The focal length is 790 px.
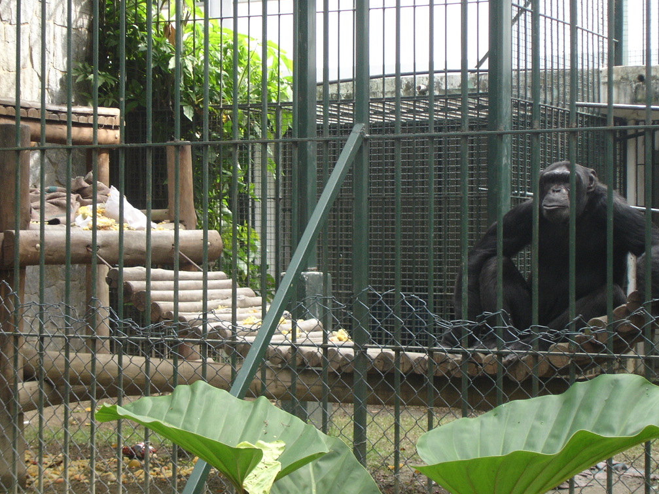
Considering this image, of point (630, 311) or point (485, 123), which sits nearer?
point (630, 311)

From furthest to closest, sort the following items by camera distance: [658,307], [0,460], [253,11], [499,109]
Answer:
[253,11] > [499,109] > [0,460] > [658,307]

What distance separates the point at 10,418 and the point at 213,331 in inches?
56.2

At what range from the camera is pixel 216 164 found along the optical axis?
805 cm

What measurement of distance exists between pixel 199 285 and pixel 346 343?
4.19ft

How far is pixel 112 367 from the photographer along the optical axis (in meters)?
4.37

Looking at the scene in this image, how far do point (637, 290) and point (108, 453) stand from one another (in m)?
3.55

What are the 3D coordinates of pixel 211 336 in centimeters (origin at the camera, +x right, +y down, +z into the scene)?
(-57, 43, 383)

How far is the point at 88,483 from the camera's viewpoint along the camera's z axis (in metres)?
4.78

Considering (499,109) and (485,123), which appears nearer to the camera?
(499,109)

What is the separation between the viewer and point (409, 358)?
11.5 ft

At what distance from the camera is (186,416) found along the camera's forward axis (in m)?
1.95

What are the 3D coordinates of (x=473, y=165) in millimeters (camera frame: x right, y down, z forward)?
(1350, -761, 7373)

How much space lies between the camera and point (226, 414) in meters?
1.98

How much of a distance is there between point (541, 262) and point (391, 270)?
310cm

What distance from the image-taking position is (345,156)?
330 cm

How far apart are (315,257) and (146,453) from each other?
2627 millimetres

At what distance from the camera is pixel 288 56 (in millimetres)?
9567

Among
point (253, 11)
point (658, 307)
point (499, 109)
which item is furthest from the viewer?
point (253, 11)

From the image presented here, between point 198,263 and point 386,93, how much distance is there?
348 cm

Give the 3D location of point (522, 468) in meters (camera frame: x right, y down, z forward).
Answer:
(0.36, 0.42, 1.50)

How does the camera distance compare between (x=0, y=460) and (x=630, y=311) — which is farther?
(x=0, y=460)

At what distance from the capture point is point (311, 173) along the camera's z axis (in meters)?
4.47
